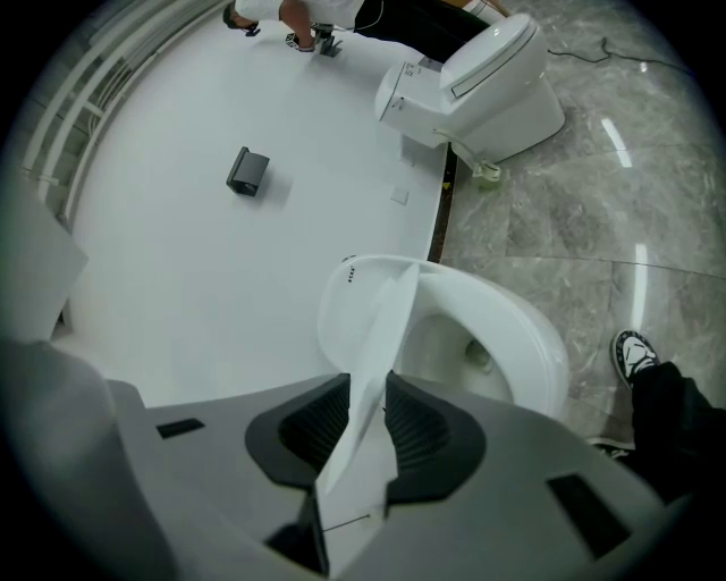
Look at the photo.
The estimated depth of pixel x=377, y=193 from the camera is 79 cm.
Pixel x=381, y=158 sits 77 cm from the camera.
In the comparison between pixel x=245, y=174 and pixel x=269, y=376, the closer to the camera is pixel x=245, y=174.
